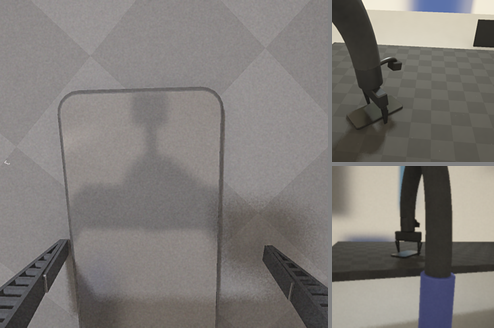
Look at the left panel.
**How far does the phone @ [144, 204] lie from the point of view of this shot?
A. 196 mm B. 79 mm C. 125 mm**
C.

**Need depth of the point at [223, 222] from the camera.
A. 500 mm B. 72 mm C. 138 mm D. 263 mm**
C.

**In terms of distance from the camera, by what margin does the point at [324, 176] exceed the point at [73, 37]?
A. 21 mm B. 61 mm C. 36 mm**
A.

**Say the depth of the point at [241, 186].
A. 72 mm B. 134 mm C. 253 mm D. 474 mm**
B.

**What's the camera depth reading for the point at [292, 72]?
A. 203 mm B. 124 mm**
B.

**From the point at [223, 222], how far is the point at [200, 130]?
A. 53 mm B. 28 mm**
A.

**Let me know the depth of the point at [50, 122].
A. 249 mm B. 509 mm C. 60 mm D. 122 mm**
D.

